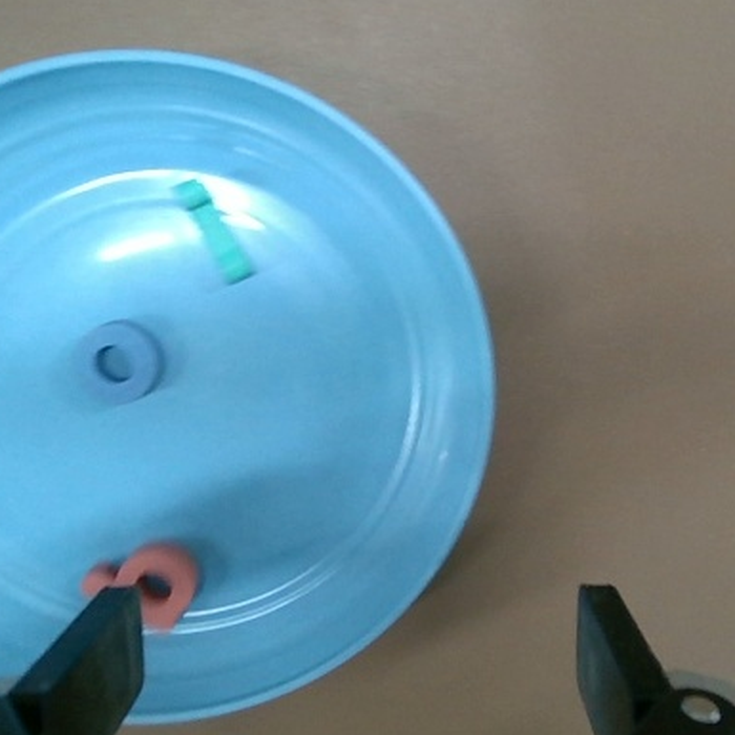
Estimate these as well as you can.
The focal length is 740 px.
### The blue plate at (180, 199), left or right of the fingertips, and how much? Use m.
Left 0.058 m.

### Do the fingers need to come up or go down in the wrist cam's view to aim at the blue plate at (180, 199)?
Up.

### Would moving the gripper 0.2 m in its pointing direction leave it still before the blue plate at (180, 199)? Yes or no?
No.

